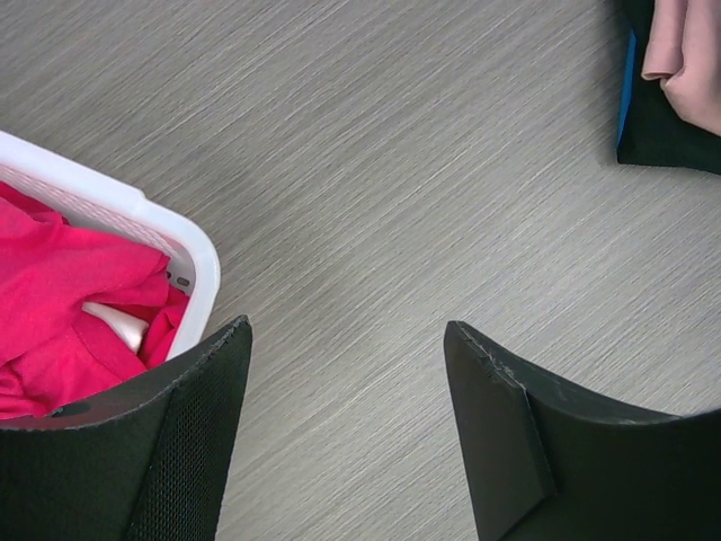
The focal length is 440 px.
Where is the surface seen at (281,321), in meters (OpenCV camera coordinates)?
(-0.065, 0.039, 0.358)

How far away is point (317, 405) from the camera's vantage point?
35.9 cm

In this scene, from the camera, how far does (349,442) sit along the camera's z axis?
36.0cm

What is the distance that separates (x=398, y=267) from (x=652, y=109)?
0.226 m

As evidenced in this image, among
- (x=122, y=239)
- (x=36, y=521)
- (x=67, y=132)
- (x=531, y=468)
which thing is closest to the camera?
(x=36, y=521)

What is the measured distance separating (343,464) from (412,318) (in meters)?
0.132

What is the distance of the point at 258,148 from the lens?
1.177 feet

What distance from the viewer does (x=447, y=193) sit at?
1.192 ft

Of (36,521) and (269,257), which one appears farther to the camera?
(269,257)

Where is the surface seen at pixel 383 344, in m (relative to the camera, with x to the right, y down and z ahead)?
(0.018, 0.058, 0.361)

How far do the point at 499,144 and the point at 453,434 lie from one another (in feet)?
0.793

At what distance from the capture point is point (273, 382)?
1.174ft

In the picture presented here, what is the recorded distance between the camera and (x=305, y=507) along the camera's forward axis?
0.358 metres

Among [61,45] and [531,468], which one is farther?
[61,45]

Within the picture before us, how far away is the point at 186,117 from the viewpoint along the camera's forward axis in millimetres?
357

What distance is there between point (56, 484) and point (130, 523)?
0.073 ft

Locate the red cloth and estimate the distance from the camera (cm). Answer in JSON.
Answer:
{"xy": [68, 304], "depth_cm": 26.7}

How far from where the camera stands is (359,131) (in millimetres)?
361
